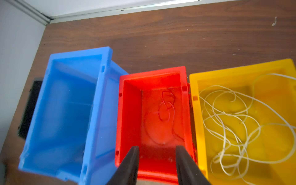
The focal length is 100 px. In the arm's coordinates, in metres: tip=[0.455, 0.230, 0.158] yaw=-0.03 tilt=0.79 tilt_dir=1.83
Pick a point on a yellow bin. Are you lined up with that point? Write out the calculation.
Yellow bin: at (194, 112)
Spot straight below the gripper: (170, 137)
Offset right in the image ≈ 0.045 m
Offset up in the image ≈ 0.039 m
Image right, in the arm's axes = (cos(yaw), sin(yaw)) = (cos(-0.03), sin(-0.03)) = (1.000, -0.030)
Image up, in the arm's axes = (-sin(yaw), cos(yaw)) = (0.030, 1.000)
Move = offset right × image right + offset up × image up = 0.045 × (1.000, -0.030) + 0.039 × (0.030, 1.000) = (0.046, 0.038) m
Goal = tip + move = (0.455, 0.230) + (0.046, 0.038) = (0.501, 0.268) m
Distance to move = √(0.046² + 0.038²) = 0.060 m
Lined up (within 0.02 m)? 0.060 ≥ 0.02, so no
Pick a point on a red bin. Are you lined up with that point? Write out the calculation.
Red bin: at (128, 112)
Spot straight below the gripper: (170, 137)
Offset right in the image ≈ -0.071 m
Offset up in the image ≈ 0.043 m
Image right, in the arm's axes = (cos(yaw), sin(yaw)) = (cos(-0.03), sin(-0.03)) = (1.000, -0.030)
Image up, in the arm's axes = (-sin(yaw), cos(yaw)) = (0.030, 1.000)
Move = offset right × image right + offset up × image up = -0.071 × (1.000, -0.030) + 0.043 × (0.030, 1.000) = (-0.070, 0.045) m
Goal = tip + move = (0.455, 0.230) + (-0.070, 0.045) = (0.385, 0.275) m
Distance to move = √((-0.070)² + 0.045²) = 0.083 m
Lined up (within 0.02 m)? 0.083 ≥ 0.02, so no
